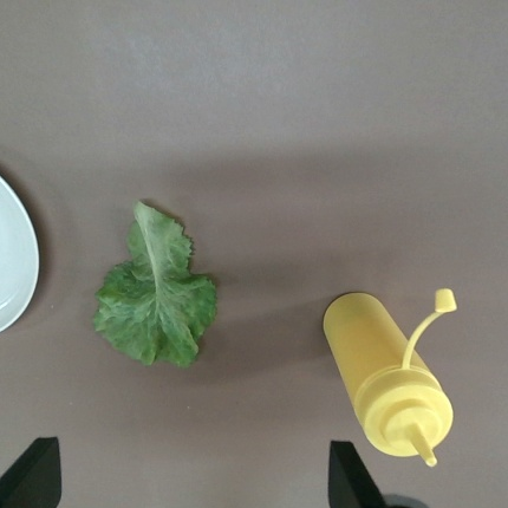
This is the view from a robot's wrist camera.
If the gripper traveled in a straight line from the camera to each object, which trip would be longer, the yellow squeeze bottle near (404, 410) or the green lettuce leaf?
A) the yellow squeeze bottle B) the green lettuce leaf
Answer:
B
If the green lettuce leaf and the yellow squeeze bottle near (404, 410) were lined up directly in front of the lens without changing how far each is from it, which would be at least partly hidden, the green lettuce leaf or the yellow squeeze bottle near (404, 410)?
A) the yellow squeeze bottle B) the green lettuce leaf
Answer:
B
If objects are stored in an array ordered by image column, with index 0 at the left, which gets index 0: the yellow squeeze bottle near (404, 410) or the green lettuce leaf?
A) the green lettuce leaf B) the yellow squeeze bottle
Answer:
A
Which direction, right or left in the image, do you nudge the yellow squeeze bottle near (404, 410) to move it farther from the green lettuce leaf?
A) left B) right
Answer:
B
